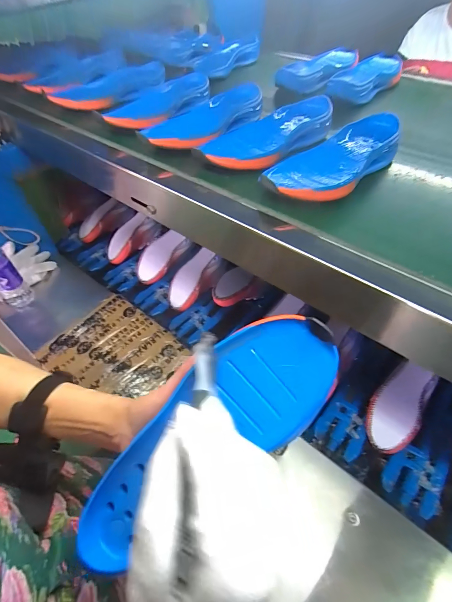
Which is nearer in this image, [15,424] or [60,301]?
[15,424]

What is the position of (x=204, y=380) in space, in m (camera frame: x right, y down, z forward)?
(-0.018, 0.065, 0.250)

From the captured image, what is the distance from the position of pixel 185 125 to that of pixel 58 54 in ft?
1.559

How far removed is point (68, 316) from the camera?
86.6cm

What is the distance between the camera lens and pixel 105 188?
0.572m

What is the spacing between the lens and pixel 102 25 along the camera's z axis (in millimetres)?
856

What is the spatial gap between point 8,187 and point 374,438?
104.4 centimetres

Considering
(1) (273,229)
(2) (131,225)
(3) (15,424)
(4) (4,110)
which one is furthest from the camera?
(2) (131,225)

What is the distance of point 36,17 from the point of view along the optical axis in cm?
67.4

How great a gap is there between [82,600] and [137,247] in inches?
32.78

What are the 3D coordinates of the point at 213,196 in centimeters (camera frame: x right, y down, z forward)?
(-1.8, -14.9, 43.8)

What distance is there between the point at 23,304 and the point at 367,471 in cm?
96.8

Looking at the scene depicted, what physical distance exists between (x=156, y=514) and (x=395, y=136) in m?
0.542

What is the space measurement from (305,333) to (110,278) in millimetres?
766

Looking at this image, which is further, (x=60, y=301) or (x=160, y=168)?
(x=60, y=301)

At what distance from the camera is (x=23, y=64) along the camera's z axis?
72.5 cm

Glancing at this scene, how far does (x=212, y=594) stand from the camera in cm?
14.9

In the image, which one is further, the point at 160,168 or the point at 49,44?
the point at 49,44

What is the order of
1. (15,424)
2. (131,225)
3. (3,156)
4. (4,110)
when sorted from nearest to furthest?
(15,424) < (4,110) < (3,156) < (131,225)

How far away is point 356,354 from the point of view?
0.702 meters

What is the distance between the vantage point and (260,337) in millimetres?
271

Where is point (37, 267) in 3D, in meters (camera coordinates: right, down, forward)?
(-0.521, -0.094, 0.852)

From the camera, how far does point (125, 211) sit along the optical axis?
3.346ft
